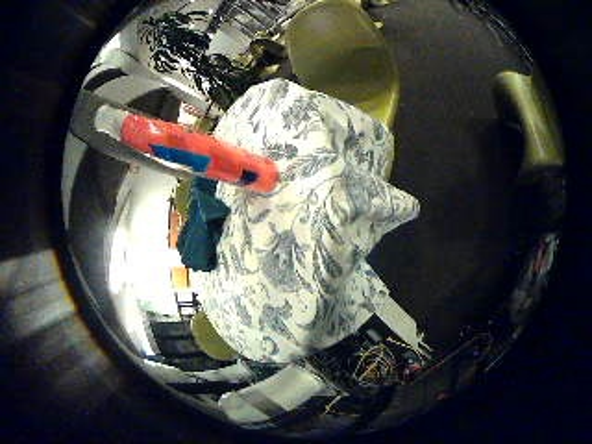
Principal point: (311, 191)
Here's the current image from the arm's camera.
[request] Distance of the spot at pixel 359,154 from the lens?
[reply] Approx. 33.5 cm.
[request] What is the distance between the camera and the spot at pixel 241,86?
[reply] Approx. 124.8 cm.
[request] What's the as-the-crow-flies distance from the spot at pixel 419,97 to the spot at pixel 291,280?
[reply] Approx. 132.1 cm.
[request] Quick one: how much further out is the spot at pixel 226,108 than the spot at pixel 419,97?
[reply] Approx. 98.9 cm.
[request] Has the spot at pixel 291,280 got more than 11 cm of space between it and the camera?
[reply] Yes.
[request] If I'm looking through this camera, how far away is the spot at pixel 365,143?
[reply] Approx. 34.0 cm.
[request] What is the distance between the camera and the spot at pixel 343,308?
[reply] Approx. 26.4 cm.
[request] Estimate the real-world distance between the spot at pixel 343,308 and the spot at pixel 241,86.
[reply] Approx. 196.4 cm.
